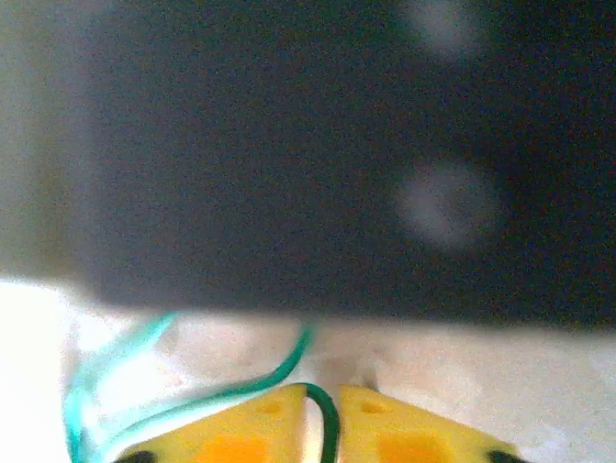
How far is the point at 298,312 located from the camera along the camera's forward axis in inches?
3.81

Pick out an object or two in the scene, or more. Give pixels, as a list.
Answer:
- green cable (328, 438)

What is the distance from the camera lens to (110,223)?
104 millimetres

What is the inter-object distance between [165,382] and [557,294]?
91 mm

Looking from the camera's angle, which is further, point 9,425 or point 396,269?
point 9,425

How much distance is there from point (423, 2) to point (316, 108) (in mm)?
29

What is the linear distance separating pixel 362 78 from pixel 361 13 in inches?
0.51

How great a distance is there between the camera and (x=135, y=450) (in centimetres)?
6.5

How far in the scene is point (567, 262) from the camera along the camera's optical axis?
85mm

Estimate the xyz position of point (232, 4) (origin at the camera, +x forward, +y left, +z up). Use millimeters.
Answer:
(95, 16, 49)

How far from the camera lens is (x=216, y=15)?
9.5cm

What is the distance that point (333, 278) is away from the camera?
3.73 inches

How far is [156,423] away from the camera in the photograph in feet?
0.346

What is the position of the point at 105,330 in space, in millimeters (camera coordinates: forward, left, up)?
(106, 50, -24)

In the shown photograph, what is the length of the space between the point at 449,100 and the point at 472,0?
19mm

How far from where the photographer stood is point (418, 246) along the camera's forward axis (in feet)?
0.297
